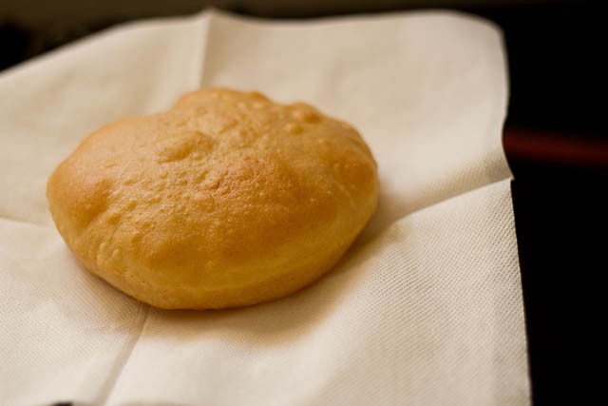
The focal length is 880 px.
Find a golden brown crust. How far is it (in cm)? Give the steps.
Location: (215, 200)
Edges: (52, 214), (377, 183)
Span in the image = √((377 − 52)² + (214 − 183)²) = 326 px
Actual span ≈ 11.8 cm
Depth = focal length × actual span ÷ span in the image = 880 × 11.8 ÷ 326 = 31.9 cm
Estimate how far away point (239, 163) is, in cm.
32.3
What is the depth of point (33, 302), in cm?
31.6
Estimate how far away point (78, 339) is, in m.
0.30
